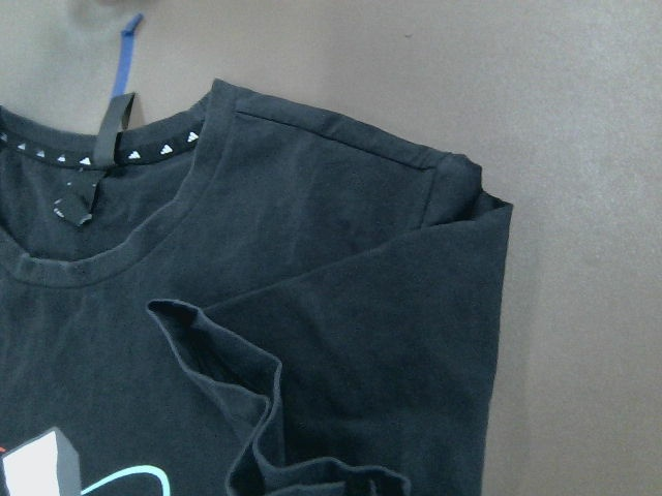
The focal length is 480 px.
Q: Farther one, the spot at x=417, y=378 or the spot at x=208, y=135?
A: The spot at x=208, y=135
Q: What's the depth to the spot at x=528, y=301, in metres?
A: 0.203 m
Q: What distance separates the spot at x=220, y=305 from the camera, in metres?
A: 0.242 m
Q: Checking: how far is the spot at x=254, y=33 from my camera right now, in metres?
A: 0.285 m
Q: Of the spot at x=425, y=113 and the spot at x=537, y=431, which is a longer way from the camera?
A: The spot at x=425, y=113
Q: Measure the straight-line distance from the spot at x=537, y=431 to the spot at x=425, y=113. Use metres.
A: 0.153 m
